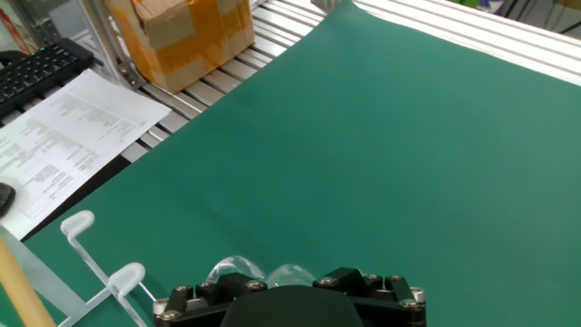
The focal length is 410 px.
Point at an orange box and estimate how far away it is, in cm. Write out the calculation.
Pixel: (186, 35)
Edges: (127, 46), (248, 46)
Size in the image = 248 - 127 = 121 px
Physical size: about 20.8 cm
Distance = focal length * physical size / size in the image = 410 * 20.8 / 121 = 70.5 cm
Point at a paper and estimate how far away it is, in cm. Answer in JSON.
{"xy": [69, 135], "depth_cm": 65.1}
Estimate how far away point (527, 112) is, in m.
0.605
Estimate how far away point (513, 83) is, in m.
0.646
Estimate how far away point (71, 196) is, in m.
0.572
